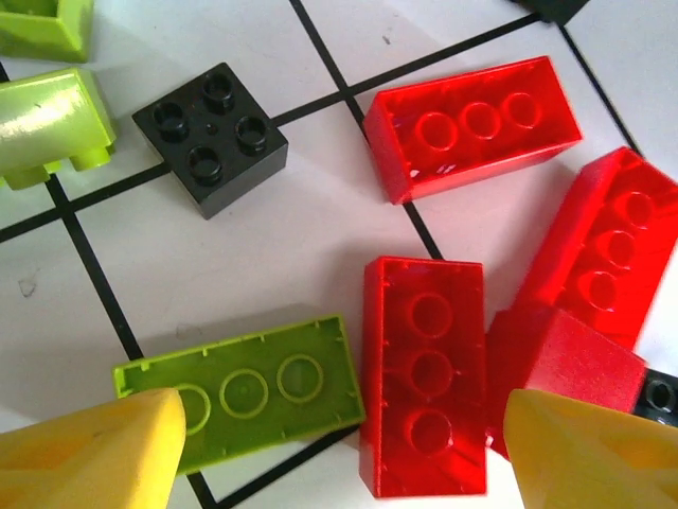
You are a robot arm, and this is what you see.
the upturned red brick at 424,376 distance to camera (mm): 120
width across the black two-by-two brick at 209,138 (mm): 31
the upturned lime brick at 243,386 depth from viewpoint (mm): 118
